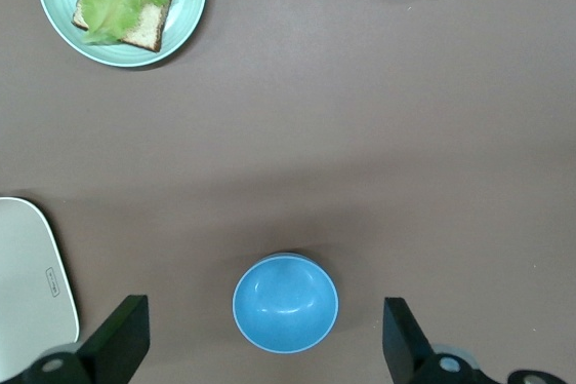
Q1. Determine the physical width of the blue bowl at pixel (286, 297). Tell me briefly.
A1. Measured across, the blue bowl at pixel (286, 297) comes to 13.0cm.

